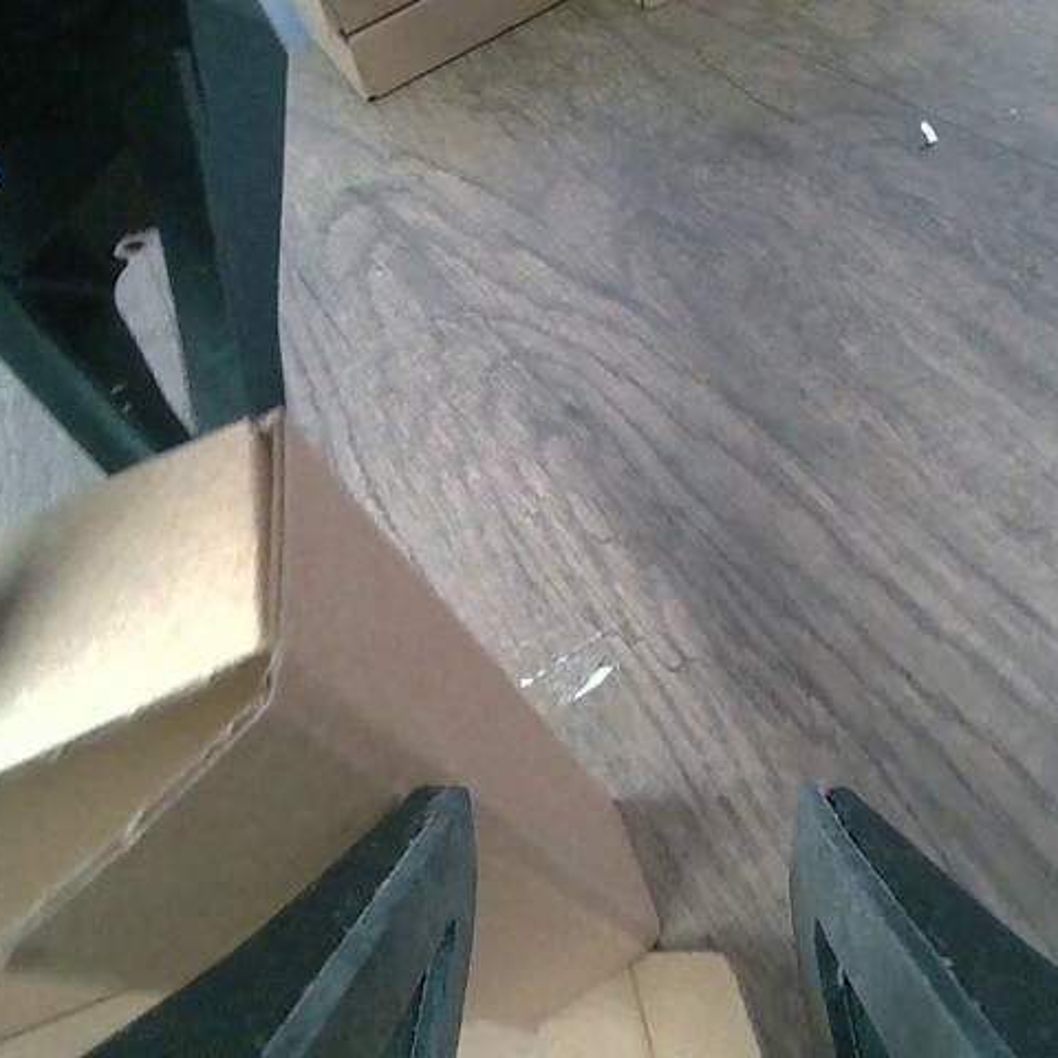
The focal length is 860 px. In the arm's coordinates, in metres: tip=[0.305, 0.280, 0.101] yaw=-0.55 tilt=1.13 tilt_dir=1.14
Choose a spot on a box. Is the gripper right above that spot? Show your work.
Box: at (203, 677)
Where the gripper would land: (743, 994)
Error right in the picture ≈ -0.027 m
Error up in the picture ≈ 0.001 m
Picture right, in the arm's axes = (cos(yaw), sin(yaw)) = (cos(-0.55), sin(-0.55)) = (0.853, -0.523)
Picture up, in the arm's axes = (-sin(yaw), cos(yaw)) = (0.523, 0.853)
Move = error right * picture right + error up * picture up = -0.027 * (0.853, -0.523) + 0.001 * (0.523, 0.853) = (-0.023, 0.015) m
New position = tip + move = (0.305, 0.280) + (-0.023, 0.015) = (0.282, 0.295) m
Length of the move = sqrt((-0.023)^2 + 0.015^2) = 0.027 m
Lined up (within 0.02 m)? 0.027 >= 0.02, so no
